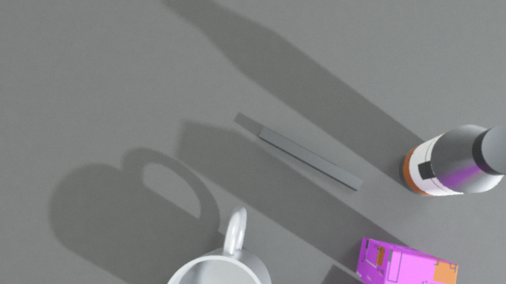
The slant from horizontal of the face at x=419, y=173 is 90°.
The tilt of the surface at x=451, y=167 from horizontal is 69°.
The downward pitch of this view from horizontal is 79°.
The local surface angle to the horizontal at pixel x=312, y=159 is 1°.
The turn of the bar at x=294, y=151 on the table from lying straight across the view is 30°.
